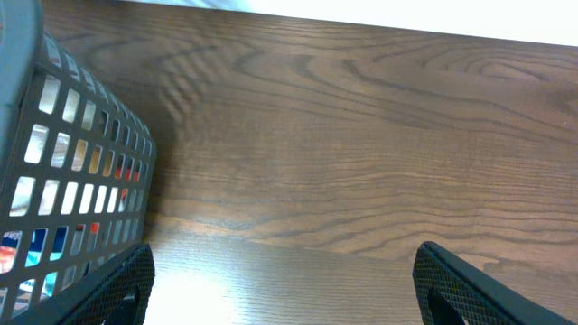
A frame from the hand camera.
Q: Could you estimate how far the basket at [79, 148] is from the camera? A rough figure will do.
A: 9 inches
Q: The basket at [79, 148] — left of the gripper or not?
A: yes
